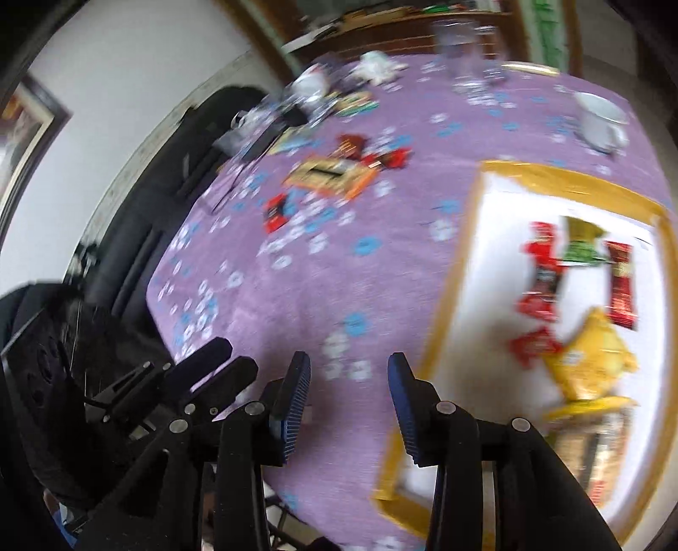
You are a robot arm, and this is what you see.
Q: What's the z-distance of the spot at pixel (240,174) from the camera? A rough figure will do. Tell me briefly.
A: Maybe 51 centimetres.
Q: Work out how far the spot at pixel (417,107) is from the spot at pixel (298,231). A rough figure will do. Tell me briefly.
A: Around 31 centimetres.
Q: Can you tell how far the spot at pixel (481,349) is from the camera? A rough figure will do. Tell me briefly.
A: 18 centimetres or so.
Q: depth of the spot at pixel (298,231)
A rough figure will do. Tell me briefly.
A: Approximately 34 centimetres.
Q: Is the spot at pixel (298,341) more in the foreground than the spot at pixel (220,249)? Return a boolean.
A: True
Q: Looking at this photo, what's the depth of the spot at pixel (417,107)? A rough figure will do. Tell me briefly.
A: 36 centimetres or so.
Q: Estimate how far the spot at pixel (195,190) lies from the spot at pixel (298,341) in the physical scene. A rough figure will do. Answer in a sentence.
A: The distance is about 131 centimetres.
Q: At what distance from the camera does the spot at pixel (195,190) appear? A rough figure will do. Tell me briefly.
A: 118 centimetres, roughly.
